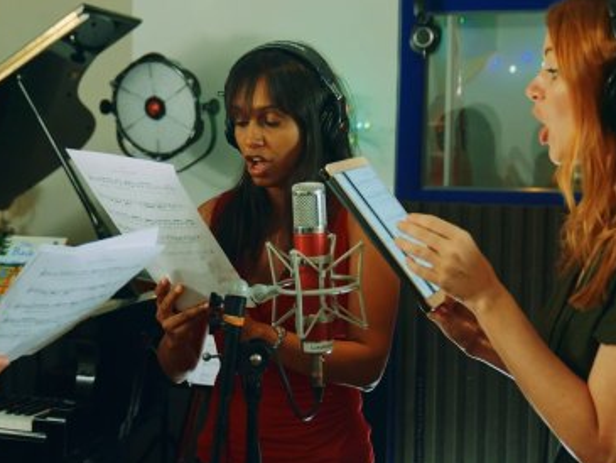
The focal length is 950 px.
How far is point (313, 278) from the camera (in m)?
1.352
